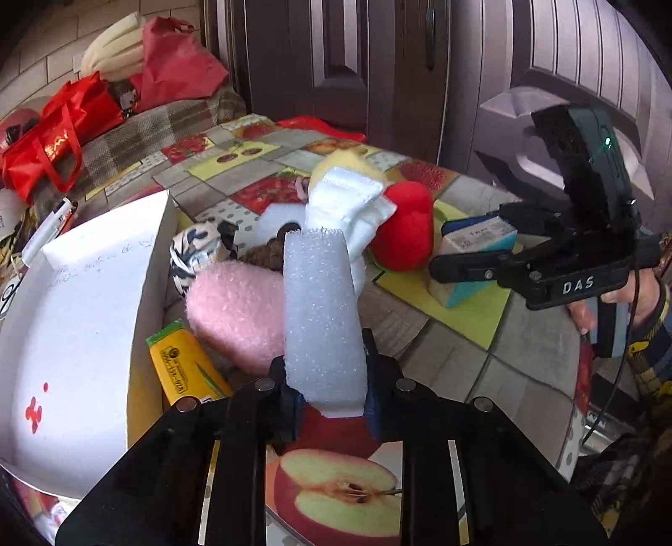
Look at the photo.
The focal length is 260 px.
What's the camera's distance to the surface at (463, 166) (centimeters)?
56
Distance between the surface at (437, 123) and the surface at (303, 200) please
(in centimeters)
39
Determine the additional camera distance of the surface at (303, 200) over the surface at (181, 240). (in centimeters)
9
From where this photo was taken, how far away is the surface at (516, 122) (centimeters)?
40
How far does the camera sit from the surface at (397, 120) (centimeters)?
49
Find the distance between the surface at (437, 123) and the camera. (in centimeters)
44
